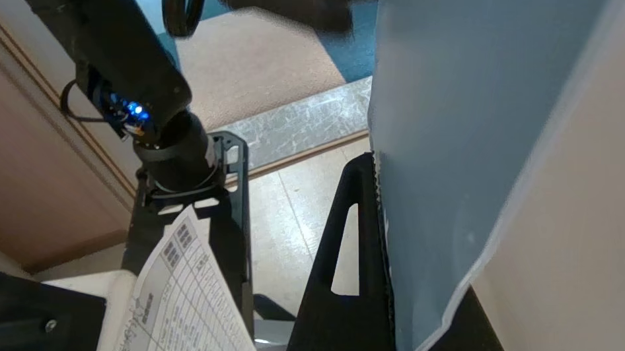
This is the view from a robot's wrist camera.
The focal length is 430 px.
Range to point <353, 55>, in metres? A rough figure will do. 1.57
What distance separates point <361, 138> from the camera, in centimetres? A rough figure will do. 130
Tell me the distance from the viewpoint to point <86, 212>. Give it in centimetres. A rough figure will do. 109
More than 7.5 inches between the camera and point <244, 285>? yep
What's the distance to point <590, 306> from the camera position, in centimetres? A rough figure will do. 50
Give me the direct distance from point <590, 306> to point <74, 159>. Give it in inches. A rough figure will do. 40
